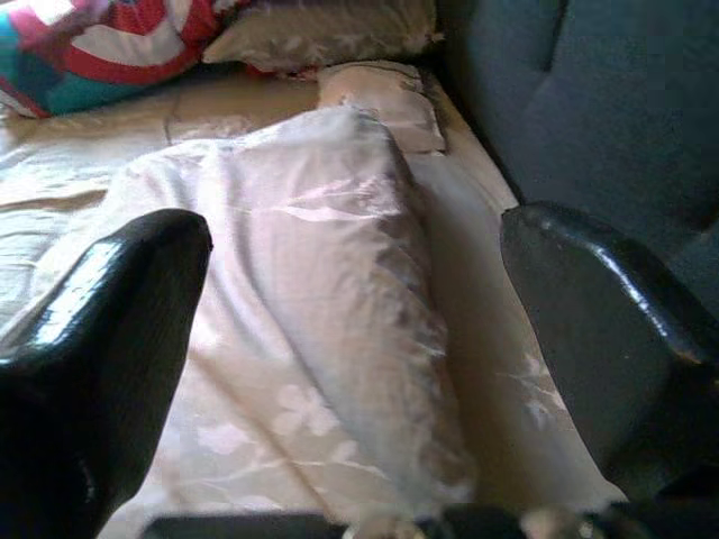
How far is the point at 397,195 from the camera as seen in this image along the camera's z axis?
1.450 feet

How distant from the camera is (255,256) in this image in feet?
1.310

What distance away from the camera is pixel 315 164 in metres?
0.482

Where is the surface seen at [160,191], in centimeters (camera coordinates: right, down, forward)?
(-22.2, -8.2, 51.0)

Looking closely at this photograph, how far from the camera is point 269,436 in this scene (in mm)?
274

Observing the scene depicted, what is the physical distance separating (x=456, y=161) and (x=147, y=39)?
592mm

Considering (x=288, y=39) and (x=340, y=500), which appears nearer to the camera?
(x=340, y=500)

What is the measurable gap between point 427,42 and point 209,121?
430 mm

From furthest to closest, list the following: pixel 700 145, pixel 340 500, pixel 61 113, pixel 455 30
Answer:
pixel 61 113 > pixel 455 30 > pixel 700 145 > pixel 340 500

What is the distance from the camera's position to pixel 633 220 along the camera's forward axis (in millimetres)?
355

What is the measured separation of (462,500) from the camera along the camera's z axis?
0.846ft

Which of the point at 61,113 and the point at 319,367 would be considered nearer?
the point at 319,367

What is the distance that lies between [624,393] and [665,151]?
0.313 m

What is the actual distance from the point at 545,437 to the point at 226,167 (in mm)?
422

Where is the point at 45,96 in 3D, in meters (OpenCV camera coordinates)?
(-0.580, -0.312, 0.841)

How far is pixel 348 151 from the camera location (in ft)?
1.597

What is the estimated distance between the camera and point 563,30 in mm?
423

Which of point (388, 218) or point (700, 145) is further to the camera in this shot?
point (388, 218)

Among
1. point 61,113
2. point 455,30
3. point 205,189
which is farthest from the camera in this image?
point 61,113

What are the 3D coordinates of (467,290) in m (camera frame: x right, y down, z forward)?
(0.122, 0.029, 0.502)

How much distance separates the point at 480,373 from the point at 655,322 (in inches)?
15.25

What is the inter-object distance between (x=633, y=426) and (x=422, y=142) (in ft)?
2.195

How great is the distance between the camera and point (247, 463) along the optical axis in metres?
0.267
